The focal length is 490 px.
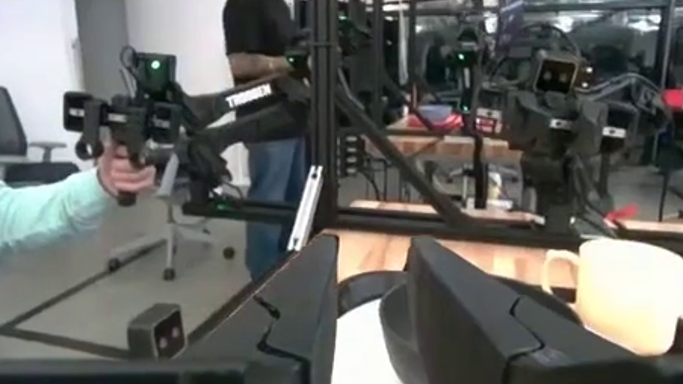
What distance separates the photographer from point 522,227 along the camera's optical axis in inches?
30.41

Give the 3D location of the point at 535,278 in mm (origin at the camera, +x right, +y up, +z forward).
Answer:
(249, -111, 637)

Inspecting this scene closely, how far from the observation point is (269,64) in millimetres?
1840

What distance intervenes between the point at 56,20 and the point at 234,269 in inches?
97.81

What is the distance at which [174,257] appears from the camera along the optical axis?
2937 millimetres

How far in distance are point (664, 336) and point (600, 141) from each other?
0.777ft

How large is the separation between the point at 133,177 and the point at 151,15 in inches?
149.90

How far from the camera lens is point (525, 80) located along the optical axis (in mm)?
613

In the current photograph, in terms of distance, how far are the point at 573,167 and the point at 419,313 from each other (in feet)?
2.20

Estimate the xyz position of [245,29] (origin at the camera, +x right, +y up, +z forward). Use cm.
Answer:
(-36.3, 61.4, 183.8)

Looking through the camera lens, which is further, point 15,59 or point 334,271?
point 15,59

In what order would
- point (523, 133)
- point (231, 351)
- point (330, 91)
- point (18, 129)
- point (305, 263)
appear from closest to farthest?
point (231, 351) → point (305, 263) → point (523, 133) → point (330, 91) → point (18, 129)

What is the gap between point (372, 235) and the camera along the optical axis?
80.5 centimetres

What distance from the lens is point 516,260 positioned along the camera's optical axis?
69.3 centimetres

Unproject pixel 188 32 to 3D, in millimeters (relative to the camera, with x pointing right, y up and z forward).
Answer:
(-1238, 1287, 3916)

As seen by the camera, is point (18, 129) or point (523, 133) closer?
point (523, 133)

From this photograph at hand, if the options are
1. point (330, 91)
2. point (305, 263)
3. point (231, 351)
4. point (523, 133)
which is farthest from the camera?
point (330, 91)

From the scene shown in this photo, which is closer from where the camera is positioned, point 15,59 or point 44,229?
point 44,229

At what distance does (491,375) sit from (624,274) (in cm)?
42.9

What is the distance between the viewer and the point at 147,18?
13.068 feet

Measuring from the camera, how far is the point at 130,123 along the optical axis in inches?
25.23

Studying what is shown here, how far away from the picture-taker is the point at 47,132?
3628mm

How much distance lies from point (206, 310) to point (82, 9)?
304.4 centimetres
